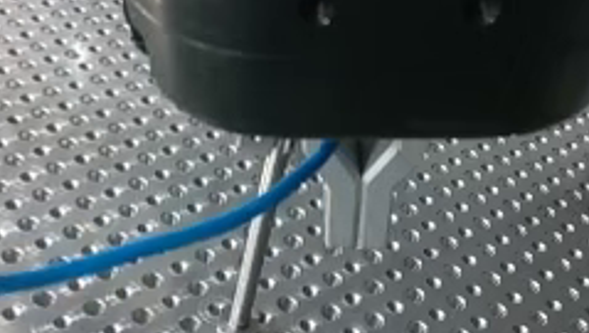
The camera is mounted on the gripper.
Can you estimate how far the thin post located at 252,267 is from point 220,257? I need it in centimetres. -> 6 centimetres
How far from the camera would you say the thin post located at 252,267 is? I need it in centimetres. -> 28 centimetres
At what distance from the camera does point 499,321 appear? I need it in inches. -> 14 inches
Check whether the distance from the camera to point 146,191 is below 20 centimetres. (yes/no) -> no
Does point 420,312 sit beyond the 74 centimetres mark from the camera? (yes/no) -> no
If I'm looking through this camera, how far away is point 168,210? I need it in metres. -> 0.36 metres
